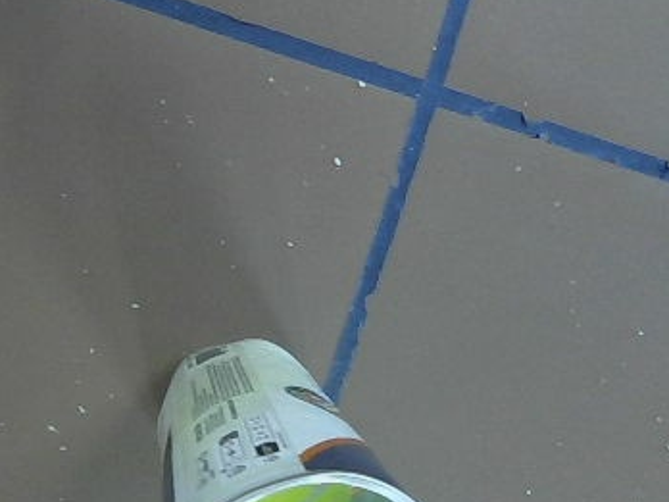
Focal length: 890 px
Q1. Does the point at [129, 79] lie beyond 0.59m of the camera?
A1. No

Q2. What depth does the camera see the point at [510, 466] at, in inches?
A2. 18in

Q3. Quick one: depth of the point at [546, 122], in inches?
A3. 17in

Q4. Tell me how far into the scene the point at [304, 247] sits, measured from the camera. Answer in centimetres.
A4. 42cm

